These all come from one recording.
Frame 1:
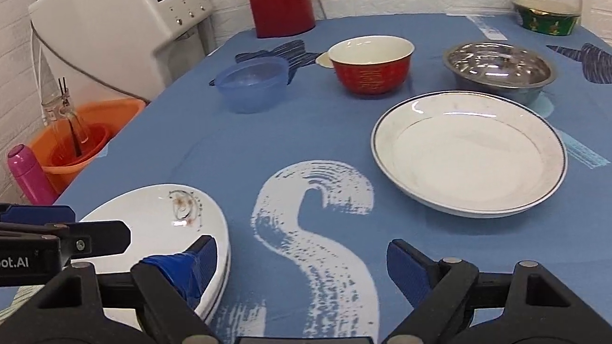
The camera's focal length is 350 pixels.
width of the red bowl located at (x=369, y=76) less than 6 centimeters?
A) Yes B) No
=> B) No
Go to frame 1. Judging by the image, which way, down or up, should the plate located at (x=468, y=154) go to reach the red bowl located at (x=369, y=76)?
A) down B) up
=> B) up
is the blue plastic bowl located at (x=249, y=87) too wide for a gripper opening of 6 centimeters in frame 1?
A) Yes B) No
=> A) Yes
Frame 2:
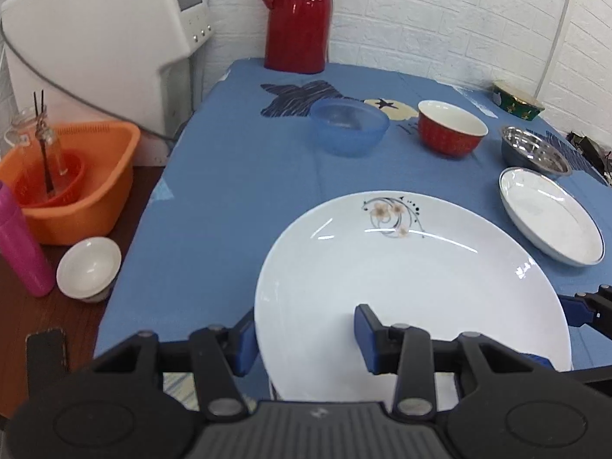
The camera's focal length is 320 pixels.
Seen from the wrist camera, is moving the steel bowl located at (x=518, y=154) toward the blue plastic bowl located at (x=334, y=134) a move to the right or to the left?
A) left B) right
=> A) left
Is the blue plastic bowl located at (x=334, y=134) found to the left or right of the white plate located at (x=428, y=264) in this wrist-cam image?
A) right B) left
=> B) left
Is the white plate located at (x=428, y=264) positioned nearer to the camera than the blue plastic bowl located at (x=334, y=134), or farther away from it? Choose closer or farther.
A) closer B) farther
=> A) closer
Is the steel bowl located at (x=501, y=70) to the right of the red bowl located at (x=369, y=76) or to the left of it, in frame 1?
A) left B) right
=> B) right
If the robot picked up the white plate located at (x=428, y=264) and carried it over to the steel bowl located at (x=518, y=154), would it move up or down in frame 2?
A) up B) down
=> A) up
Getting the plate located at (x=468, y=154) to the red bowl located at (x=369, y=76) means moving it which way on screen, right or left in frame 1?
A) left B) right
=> A) left
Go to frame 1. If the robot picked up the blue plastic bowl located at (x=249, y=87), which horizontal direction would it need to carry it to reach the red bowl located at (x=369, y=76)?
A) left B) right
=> B) right
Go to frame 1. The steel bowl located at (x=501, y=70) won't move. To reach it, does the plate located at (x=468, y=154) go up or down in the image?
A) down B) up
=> B) up
